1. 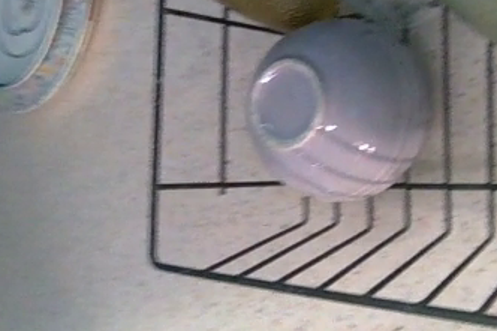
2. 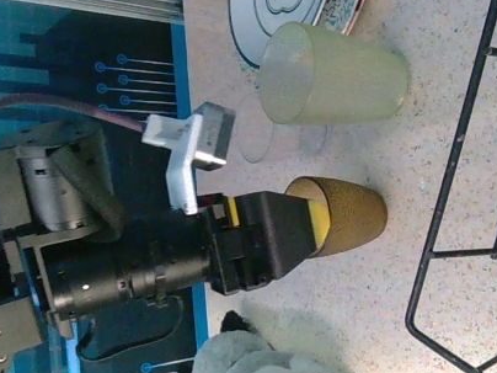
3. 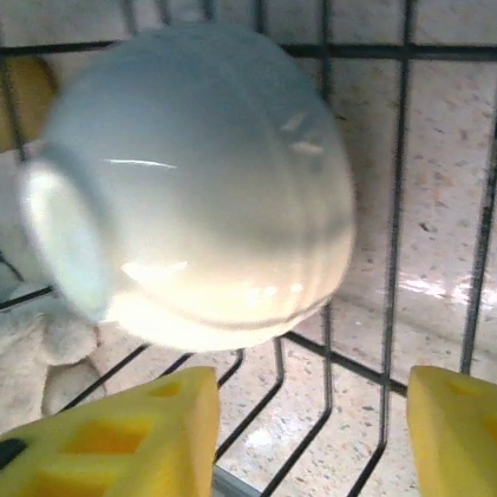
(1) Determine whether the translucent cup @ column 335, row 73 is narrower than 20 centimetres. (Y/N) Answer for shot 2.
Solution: Y
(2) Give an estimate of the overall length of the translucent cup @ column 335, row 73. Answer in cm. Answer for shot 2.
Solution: The longest side of the translucent cup @ column 335, row 73 is approximately 13.2 centimetres.
